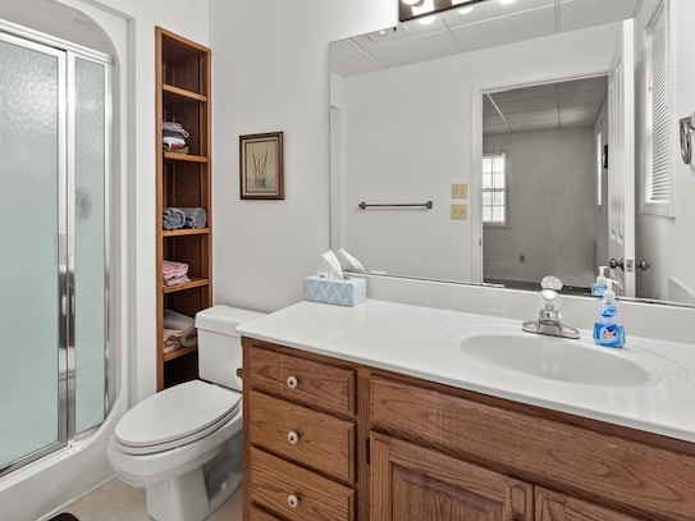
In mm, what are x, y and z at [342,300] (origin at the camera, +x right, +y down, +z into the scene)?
(-23, 158, 1678)

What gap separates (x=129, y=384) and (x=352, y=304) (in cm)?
120

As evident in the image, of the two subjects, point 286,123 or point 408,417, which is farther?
point 286,123

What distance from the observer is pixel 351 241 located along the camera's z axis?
1884 mm

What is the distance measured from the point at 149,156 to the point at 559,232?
179cm

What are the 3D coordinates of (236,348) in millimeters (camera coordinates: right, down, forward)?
(-528, 417, 1963)

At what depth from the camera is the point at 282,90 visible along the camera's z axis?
6.59ft

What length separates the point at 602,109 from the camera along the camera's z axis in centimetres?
139

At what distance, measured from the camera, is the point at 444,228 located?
167 centimetres

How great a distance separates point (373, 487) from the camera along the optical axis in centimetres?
111

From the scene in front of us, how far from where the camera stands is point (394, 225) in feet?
5.84

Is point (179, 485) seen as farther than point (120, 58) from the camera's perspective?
No

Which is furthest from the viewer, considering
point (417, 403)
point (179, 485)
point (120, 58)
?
point (120, 58)

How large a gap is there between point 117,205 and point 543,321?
6.09ft

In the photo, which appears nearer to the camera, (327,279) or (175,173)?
(327,279)

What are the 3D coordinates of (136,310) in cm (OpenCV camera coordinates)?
(-100, 24, 195)

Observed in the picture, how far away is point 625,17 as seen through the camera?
4.43 feet

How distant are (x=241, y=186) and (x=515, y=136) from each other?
1323mm

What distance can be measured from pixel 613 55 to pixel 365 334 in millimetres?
1167

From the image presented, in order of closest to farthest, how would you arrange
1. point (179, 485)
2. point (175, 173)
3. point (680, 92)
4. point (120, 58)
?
1. point (680, 92)
2. point (179, 485)
3. point (120, 58)
4. point (175, 173)

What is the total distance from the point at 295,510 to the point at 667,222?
1419 millimetres

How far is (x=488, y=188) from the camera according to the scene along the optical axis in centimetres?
157

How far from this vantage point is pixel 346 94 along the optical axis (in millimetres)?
1843
